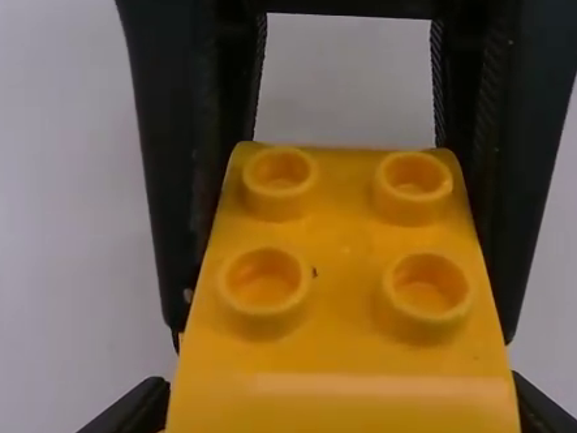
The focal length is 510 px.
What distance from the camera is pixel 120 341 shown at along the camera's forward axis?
4.59 inches

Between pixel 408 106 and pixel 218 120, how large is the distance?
4.71 inches

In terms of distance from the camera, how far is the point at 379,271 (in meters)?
0.06

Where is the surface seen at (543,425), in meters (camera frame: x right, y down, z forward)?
(0.033, 0.027, 0.063)

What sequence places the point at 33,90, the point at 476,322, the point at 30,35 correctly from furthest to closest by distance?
the point at 30,35 → the point at 33,90 → the point at 476,322

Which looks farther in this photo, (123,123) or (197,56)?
(123,123)

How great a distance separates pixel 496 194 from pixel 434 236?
0.01 metres

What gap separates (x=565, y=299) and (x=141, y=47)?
0.374 ft

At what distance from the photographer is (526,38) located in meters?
0.06

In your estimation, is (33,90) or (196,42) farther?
(33,90)

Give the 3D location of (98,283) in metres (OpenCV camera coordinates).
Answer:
(-0.046, 0.016, 0.127)

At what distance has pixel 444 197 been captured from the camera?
6.5 cm

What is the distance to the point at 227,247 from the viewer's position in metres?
0.06

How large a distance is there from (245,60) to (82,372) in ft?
0.24

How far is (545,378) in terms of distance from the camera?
0.11 metres

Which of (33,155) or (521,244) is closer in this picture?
(521,244)

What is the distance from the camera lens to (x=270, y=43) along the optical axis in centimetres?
20.2

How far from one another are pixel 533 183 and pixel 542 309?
0.231ft

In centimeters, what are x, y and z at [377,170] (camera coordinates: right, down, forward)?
(1.2, -0.6, 7.0)

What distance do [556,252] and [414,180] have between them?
84mm

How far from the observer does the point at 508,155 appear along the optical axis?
0.206ft

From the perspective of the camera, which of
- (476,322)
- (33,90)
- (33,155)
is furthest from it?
(33,90)

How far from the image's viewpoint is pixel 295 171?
72mm
